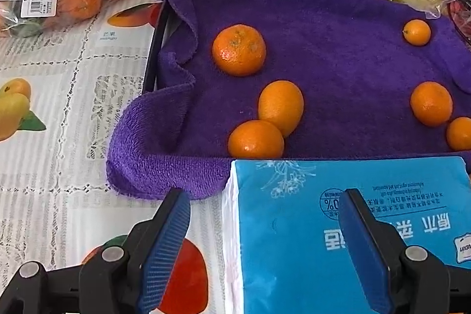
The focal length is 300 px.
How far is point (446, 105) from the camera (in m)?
0.238
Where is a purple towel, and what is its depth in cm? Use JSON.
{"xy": [339, 44], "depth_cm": 29.9}
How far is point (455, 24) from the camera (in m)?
0.343
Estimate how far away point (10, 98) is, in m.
0.195
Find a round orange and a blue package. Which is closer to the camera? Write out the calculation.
Round orange: at (237, 49), depth ≈ 22.5 cm
Blue package: at (292, 280), depth ≈ 11.3 cm
Compare the depths: 11.3 < 22.5
Closer to the camera: blue package
